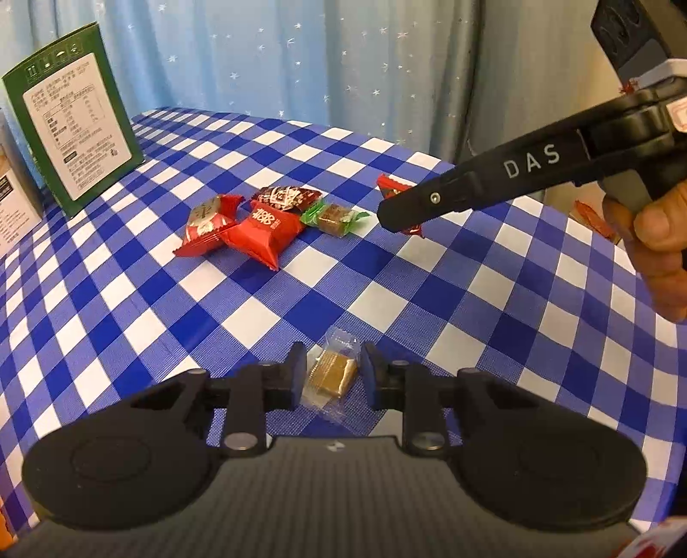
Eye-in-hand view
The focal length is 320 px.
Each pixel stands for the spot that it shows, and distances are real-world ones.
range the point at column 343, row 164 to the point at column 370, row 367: 23.2 cm
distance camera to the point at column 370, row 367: 11.1 cm
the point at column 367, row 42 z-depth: 71.8 cm
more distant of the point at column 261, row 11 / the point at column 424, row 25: the point at column 424, row 25
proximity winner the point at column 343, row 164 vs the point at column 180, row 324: the point at column 180, row 324
